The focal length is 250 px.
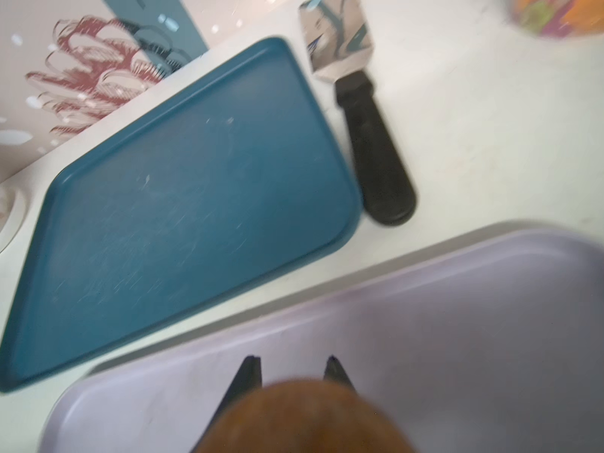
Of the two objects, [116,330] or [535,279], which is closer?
[535,279]

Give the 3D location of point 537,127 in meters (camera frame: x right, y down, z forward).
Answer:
(0.149, -0.059, 0.168)

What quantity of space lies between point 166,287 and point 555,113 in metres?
0.30

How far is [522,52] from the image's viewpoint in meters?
0.19

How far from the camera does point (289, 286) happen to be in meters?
0.18

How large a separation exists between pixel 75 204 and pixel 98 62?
0.20 meters

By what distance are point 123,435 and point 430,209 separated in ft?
0.85

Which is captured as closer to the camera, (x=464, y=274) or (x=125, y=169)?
(x=464, y=274)

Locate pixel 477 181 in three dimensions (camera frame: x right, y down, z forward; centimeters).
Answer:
(11.1, -2.7, 16.7)

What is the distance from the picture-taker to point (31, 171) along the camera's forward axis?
41.8 centimetres

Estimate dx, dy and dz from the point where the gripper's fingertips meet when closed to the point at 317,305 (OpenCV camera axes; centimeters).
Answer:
(1.4, -0.2, 7.1)

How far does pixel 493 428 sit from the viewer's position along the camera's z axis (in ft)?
0.40

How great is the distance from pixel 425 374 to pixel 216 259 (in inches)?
6.24

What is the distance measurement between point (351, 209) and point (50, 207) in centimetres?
40.8

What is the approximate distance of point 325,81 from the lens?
24.9 centimetres

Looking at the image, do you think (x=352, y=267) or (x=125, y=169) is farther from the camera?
(x=125, y=169)

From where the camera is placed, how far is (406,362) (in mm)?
140

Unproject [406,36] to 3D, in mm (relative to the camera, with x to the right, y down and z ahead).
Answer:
(96, -164, 238)

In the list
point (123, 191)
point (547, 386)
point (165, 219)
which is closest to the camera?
point (547, 386)

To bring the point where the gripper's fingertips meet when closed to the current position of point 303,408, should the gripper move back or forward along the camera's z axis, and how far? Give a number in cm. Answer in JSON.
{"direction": "back", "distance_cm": 2.6}

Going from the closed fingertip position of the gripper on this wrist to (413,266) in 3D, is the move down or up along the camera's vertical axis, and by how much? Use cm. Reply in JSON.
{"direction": "up", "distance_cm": 2.7}

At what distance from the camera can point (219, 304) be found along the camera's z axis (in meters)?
0.19

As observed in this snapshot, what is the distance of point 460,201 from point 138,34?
0.44 metres

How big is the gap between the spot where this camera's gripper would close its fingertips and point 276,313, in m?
0.08

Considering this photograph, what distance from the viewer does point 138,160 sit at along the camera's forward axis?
0.30m

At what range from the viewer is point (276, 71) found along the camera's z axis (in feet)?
0.91

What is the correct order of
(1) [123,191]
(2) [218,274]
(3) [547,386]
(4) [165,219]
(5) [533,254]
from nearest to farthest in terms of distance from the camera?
(3) [547,386]
(5) [533,254]
(2) [218,274]
(4) [165,219]
(1) [123,191]
